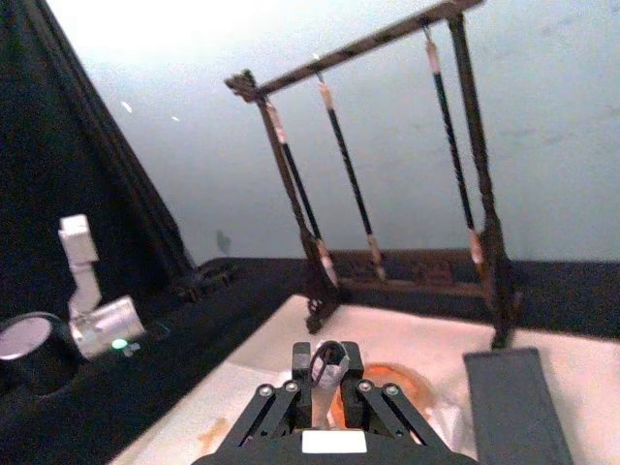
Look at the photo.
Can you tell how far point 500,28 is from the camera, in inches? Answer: The camera is 17.0 in from point 500,28.
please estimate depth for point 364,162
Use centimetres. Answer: It's roughly 62.7 cm from the lens.
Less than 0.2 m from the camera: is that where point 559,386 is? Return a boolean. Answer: False
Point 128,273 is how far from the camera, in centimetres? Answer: 106.5 cm or so.
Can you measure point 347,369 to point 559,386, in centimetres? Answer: Around 30.0 cm, point to point.
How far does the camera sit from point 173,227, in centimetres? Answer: Maybe 111.6 cm.
